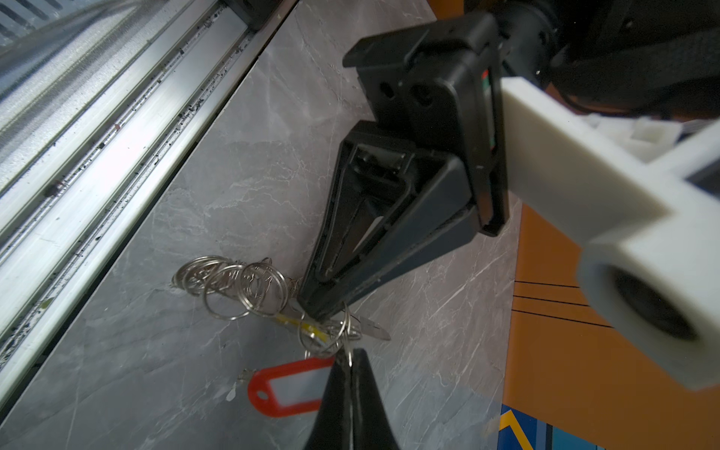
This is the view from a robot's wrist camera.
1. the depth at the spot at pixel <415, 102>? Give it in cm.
8.6 cm
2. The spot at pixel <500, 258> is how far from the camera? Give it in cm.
59.3 cm
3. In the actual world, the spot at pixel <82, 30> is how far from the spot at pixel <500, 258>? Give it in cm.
71.4 cm
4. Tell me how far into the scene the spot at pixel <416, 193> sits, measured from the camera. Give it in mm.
95 mm
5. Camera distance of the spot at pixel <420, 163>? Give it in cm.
9.5 cm
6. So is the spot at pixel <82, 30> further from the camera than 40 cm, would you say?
no
